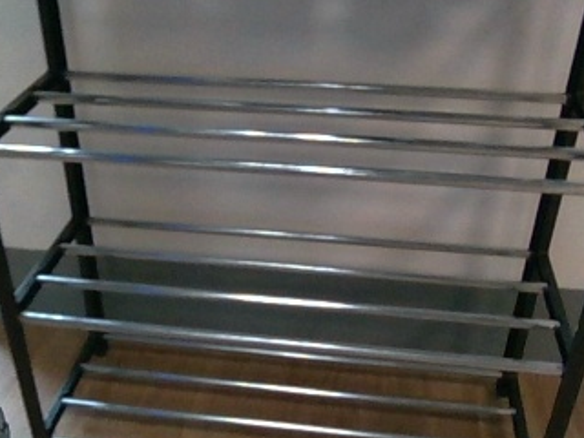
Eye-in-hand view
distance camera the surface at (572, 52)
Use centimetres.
It's about 68 centimetres away.
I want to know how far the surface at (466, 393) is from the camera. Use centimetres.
The camera is 85 centimetres from the surface at (466, 393).
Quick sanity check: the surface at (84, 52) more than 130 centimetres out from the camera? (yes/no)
no
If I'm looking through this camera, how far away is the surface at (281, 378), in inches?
Roughly 34 inches.
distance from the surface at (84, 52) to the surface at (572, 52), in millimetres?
Roughly 463 millimetres.
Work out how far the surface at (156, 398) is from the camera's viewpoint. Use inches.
The camera is 32 inches from the surface at (156, 398).
